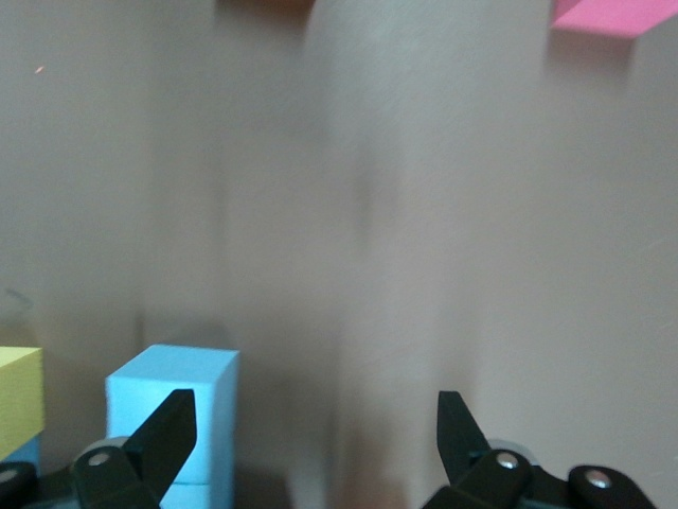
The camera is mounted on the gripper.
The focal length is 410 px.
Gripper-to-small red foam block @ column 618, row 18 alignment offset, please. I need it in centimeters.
right by 18.4cm / up by 20.5cm
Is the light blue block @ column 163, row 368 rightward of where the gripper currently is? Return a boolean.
false
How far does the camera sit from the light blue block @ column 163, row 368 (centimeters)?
about 24.3cm
